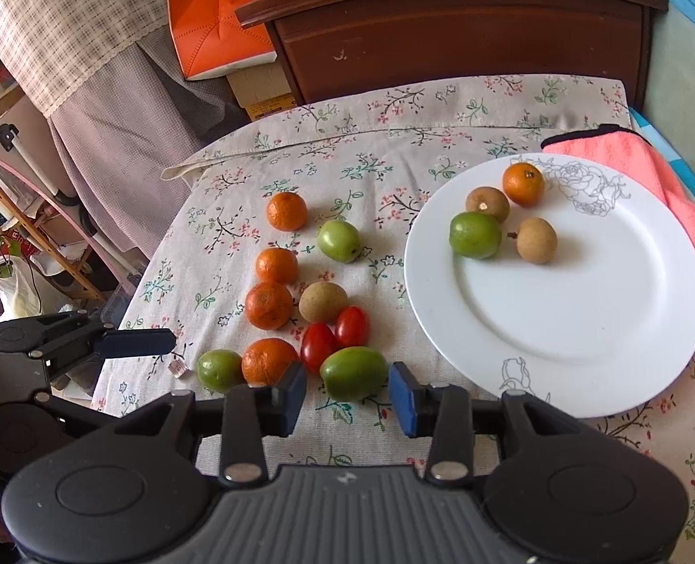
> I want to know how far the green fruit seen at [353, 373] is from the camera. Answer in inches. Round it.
Around 7in.
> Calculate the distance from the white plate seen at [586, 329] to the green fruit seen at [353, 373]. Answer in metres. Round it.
Roughly 0.13m in a straight line.
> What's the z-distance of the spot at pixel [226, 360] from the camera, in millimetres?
Looks like 195mm.
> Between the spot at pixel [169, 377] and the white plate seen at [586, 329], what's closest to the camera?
Looks like the white plate seen at [586, 329].
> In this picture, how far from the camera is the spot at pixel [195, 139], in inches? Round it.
It's 20in away.
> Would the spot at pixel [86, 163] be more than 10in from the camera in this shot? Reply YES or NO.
YES
